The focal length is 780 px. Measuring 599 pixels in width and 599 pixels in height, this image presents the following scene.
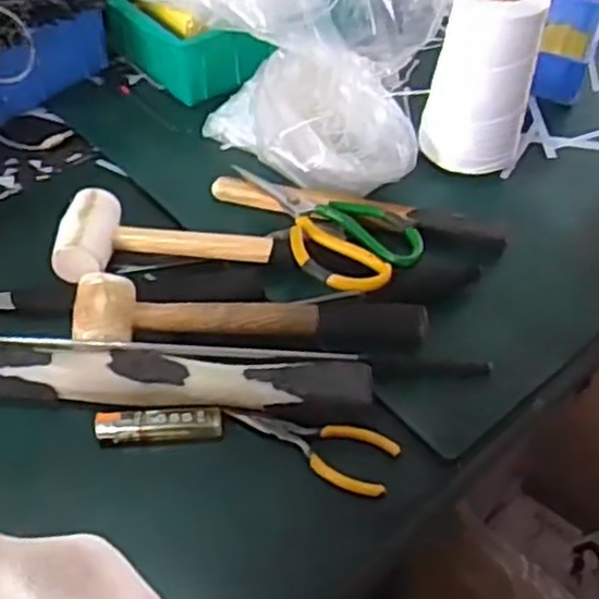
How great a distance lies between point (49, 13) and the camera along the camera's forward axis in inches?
28.95

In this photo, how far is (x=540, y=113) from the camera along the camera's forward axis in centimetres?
82.7

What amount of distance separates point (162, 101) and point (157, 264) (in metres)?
0.25

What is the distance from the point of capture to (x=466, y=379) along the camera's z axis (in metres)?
0.57

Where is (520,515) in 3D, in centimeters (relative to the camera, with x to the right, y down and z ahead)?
(36.0, 35.4, 127.3)

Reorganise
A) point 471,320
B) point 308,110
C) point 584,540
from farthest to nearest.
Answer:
point 584,540 > point 308,110 > point 471,320

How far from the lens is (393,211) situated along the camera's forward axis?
0.69 meters

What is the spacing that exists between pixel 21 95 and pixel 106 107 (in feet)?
0.29

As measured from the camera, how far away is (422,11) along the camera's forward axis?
784 millimetres

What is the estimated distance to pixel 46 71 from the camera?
82.0 centimetres

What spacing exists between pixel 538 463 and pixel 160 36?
865 mm

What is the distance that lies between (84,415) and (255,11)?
15.11 inches

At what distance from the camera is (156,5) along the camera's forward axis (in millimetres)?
801

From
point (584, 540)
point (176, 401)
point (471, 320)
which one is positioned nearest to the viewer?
point (176, 401)

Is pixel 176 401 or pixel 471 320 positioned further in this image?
pixel 471 320

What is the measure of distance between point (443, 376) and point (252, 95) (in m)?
0.35

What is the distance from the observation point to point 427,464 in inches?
21.30

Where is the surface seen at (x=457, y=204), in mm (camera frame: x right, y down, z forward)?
(142, -85, 707)

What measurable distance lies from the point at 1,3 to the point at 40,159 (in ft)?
0.46

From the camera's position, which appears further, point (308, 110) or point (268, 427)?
point (308, 110)

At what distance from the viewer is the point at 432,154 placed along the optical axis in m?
0.75

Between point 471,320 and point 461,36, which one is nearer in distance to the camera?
point 471,320

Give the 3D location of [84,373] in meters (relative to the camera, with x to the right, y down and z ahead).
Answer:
(-0.150, 0.051, 0.540)
